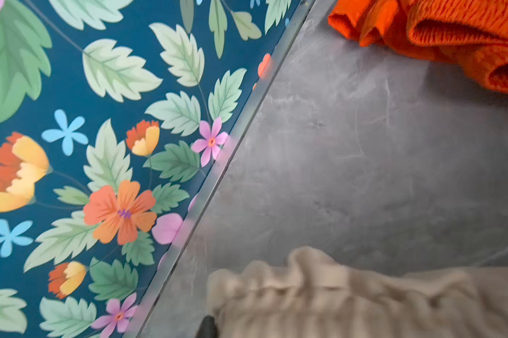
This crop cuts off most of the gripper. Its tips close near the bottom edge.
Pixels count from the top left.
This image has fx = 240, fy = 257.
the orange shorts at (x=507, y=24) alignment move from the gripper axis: 7.7 in right; 4.3 in up
